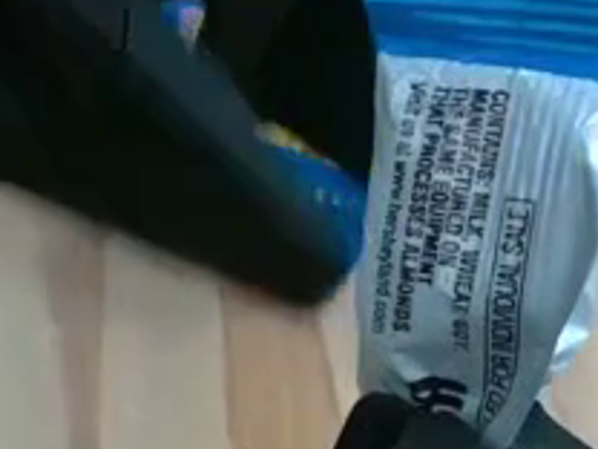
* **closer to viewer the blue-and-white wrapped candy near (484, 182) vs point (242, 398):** blue-and-white wrapped candy near (484, 182)
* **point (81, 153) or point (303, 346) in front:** point (81, 153)
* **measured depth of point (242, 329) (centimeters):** 37.6
